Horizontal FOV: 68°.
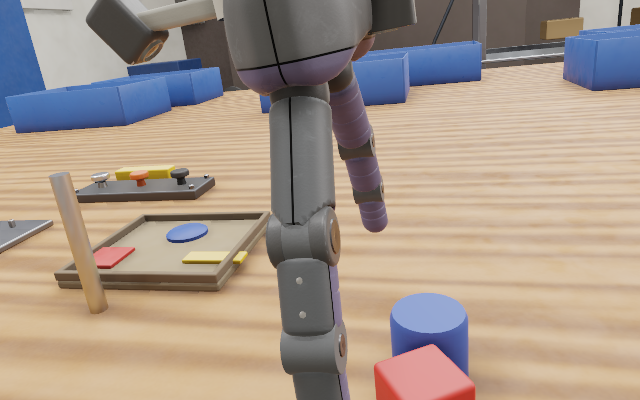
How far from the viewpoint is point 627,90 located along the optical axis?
1491mm

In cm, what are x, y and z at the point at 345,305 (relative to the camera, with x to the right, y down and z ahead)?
(2.6, 10.9, 48.9)

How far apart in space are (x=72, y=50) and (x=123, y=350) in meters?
7.535

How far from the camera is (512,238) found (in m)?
0.594

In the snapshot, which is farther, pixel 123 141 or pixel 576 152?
pixel 123 141

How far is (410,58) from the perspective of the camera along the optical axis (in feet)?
6.986

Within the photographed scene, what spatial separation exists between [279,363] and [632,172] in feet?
2.244

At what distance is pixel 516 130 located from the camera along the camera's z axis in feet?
3.741

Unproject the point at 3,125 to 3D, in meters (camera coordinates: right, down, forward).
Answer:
(-1.957, -0.461, 2.919)

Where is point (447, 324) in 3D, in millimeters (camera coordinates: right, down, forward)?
(94, 92, 348)

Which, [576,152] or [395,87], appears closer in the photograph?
[576,152]

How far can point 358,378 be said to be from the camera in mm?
384

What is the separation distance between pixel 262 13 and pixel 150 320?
43.8 centimetres

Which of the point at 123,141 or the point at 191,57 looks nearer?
the point at 123,141

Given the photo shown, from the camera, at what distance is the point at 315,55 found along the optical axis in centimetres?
14.4

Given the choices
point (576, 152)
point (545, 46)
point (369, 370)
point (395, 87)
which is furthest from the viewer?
point (545, 46)

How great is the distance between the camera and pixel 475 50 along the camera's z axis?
81.14 inches

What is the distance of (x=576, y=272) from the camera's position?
0.502 m

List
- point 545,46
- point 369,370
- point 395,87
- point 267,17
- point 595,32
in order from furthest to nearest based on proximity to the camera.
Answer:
point 545,46, point 595,32, point 395,87, point 369,370, point 267,17

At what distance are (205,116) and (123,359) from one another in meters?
1.627

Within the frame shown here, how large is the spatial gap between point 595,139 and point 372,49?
5036mm

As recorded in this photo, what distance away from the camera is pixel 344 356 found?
0.490 ft

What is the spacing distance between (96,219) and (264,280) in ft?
1.442
